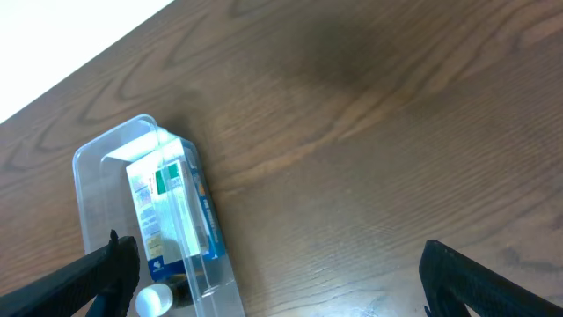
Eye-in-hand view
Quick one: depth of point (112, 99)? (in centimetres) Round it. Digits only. 49
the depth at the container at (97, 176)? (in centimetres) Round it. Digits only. 38
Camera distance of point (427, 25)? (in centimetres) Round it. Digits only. 35
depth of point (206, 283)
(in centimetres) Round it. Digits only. 32
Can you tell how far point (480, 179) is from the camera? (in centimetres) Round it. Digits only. 31
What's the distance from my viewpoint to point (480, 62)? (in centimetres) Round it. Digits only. 32
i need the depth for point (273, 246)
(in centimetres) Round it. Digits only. 36
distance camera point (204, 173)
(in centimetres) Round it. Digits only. 41
